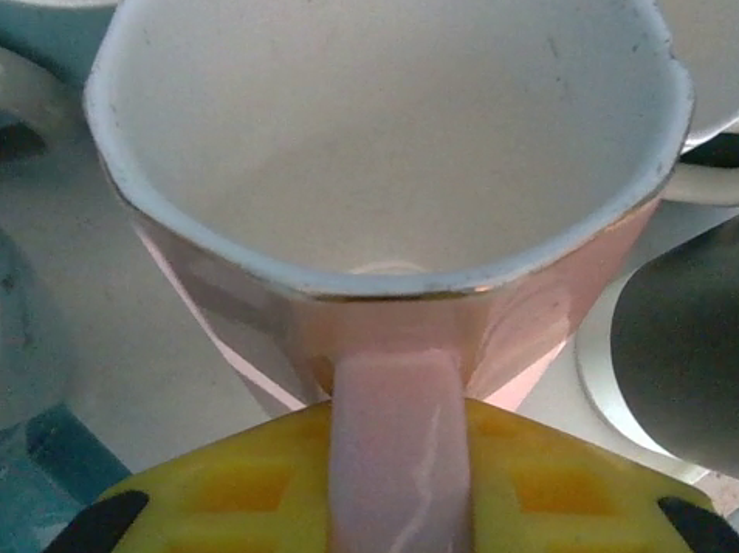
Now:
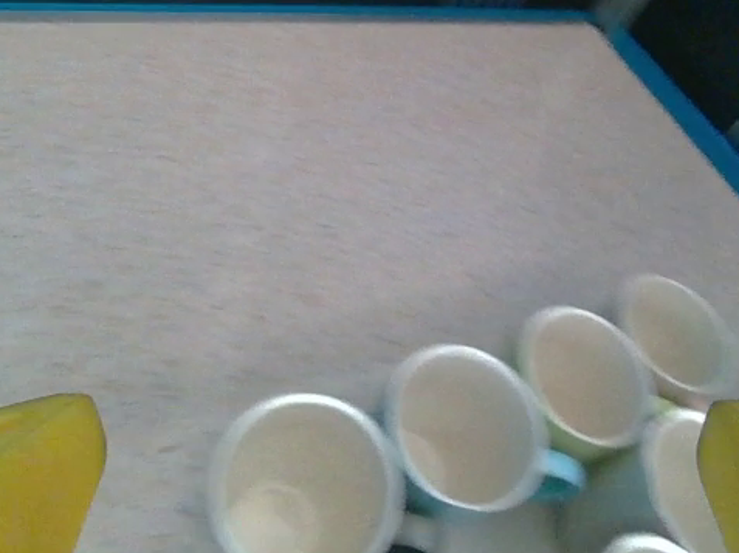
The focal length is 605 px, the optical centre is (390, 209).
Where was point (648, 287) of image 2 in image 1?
out of view
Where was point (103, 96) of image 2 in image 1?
out of view
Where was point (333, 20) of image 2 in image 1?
out of view
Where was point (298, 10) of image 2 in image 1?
out of view
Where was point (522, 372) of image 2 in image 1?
out of view
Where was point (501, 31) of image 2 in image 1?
out of view
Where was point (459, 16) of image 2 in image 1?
out of view
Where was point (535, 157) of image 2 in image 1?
out of view
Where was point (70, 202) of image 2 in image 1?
out of view
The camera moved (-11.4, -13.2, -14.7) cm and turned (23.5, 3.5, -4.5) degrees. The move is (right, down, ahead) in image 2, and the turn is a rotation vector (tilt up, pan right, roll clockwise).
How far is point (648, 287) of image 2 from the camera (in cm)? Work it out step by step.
In image 1: out of view, so can't triangulate
Depth by eye ~ 40.2 cm
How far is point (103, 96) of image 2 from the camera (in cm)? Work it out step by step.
In image 1: out of view, so can't triangulate
Depth by eye ~ 48.9 cm
